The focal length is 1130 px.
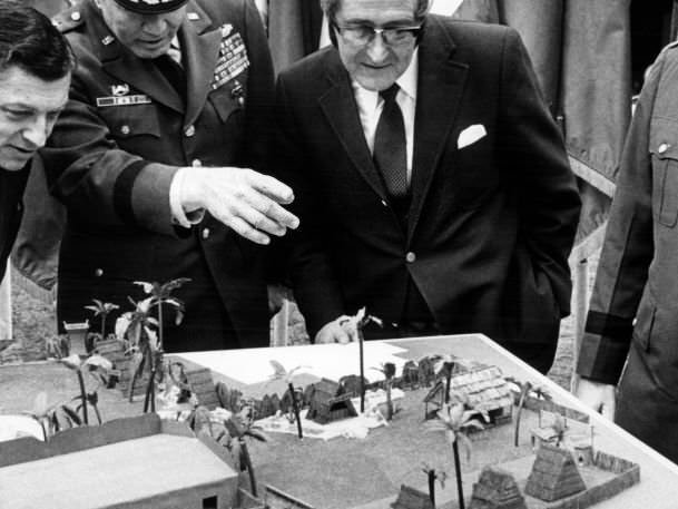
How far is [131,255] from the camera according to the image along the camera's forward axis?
4035 millimetres

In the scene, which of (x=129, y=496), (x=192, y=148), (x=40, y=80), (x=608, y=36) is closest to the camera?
(x=129, y=496)

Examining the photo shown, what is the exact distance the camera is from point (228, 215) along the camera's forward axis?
10.5ft

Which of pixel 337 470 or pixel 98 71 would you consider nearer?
pixel 337 470

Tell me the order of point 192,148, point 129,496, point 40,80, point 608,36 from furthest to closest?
point 608,36
point 192,148
point 40,80
point 129,496

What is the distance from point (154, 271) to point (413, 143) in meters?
1.03

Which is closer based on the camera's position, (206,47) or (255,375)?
(255,375)

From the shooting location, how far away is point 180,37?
4112 mm

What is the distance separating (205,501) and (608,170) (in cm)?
364

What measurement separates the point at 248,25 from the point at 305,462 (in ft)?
7.05

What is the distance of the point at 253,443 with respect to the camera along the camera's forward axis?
2.79 metres

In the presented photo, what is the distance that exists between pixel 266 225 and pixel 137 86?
1.11 meters

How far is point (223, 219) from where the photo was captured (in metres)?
3.23

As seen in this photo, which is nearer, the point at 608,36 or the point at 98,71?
the point at 98,71

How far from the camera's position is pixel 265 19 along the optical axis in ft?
18.2

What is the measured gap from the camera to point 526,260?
4.22 metres

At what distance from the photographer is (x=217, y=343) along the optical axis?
13.8ft

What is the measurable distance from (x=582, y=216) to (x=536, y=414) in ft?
8.33

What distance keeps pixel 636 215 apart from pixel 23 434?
1.99 meters

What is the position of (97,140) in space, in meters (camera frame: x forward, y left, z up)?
(3.85, 0.83, 0.39)

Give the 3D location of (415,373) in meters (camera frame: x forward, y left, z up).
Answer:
(3.27, -0.22, -0.34)

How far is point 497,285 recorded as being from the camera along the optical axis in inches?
162

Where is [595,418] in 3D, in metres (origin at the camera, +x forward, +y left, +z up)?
(3.05, -0.69, -0.44)
